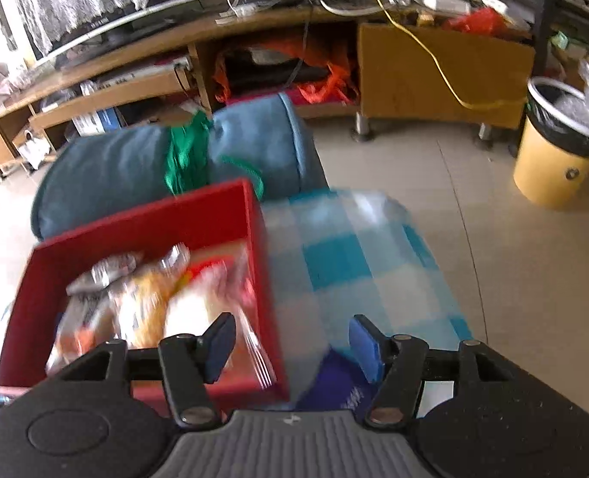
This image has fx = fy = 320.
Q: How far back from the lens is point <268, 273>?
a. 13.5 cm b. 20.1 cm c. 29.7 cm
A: c. 29.7 cm
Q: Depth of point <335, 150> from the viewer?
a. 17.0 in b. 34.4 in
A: b. 34.4 in
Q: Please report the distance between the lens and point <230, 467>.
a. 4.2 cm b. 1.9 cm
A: a. 4.2 cm
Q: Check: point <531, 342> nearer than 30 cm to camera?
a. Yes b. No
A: b. No
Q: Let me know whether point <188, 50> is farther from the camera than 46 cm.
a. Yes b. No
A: a. Yes
